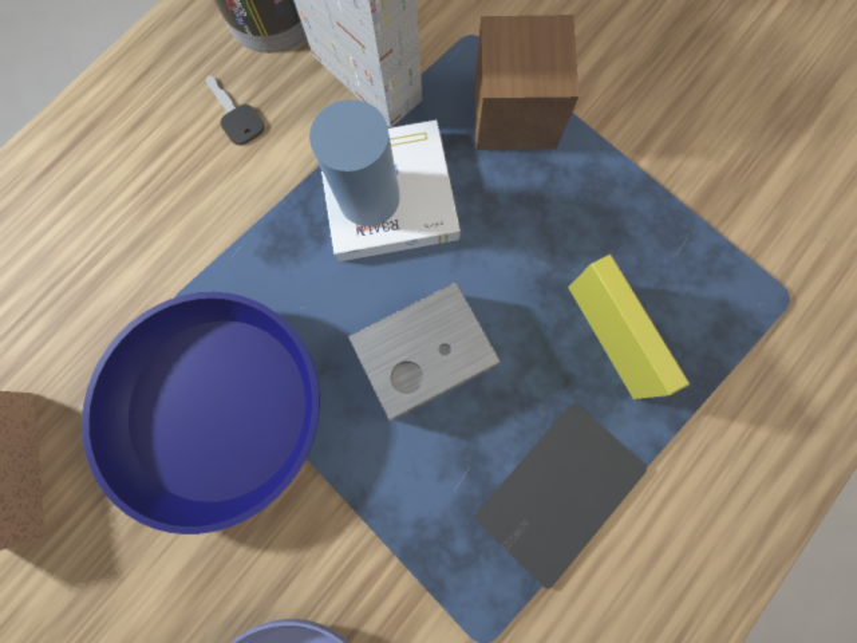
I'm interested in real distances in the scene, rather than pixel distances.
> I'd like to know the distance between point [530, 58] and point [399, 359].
About 178 mm
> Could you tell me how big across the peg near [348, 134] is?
About 37 mm
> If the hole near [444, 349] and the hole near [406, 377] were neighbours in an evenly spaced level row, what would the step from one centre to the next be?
About 25 mm
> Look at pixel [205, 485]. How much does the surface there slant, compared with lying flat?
About 0 degrees
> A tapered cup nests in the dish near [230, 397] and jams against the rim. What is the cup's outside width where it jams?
About 119 mm
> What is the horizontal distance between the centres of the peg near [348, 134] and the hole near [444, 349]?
About 104 mm
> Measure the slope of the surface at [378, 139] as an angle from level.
About 0 degrees
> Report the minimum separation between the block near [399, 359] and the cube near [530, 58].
About 96 mm
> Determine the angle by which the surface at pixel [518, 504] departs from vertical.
About 90 degrees
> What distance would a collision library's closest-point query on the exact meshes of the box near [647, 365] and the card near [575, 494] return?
About 24 mm
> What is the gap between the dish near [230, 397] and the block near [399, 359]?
About 23 mm
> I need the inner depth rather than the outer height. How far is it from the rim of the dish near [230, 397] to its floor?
About 19 mm
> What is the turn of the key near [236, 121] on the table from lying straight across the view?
About 54 degrees
